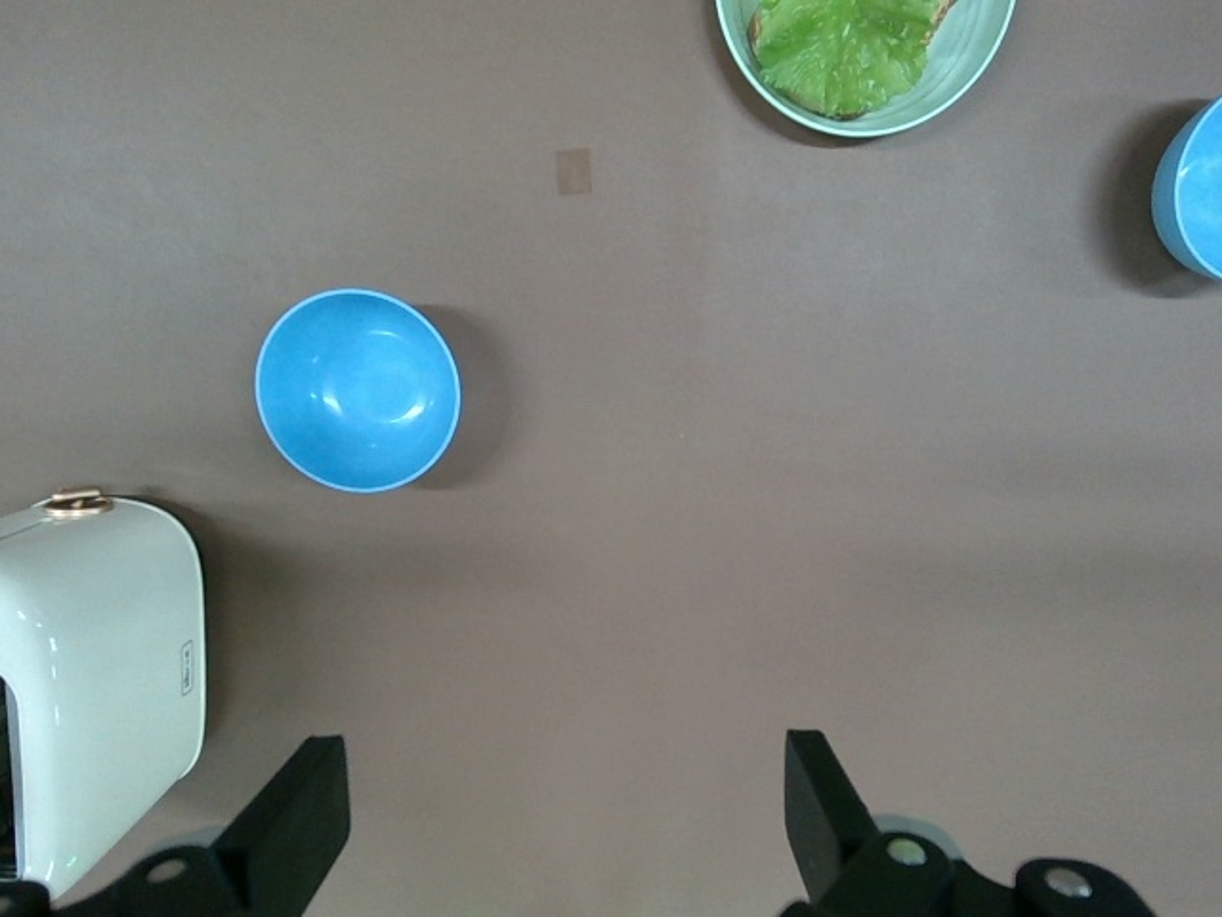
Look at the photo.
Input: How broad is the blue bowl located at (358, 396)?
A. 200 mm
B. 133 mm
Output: B
